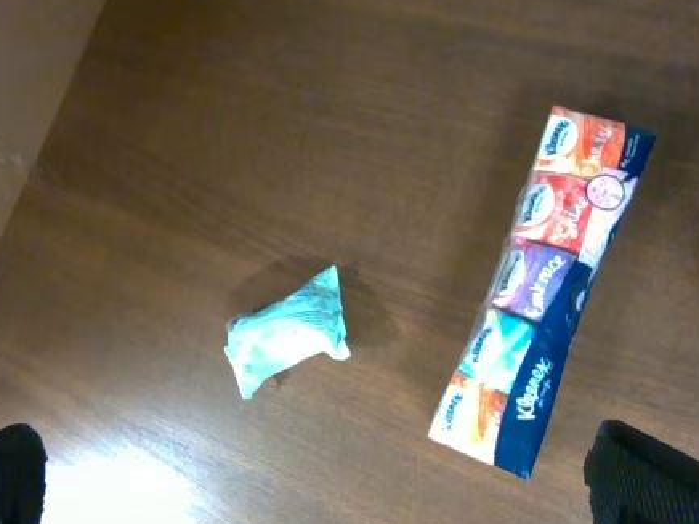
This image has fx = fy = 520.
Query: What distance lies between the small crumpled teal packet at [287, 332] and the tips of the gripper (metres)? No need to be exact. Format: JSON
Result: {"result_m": 0.34}
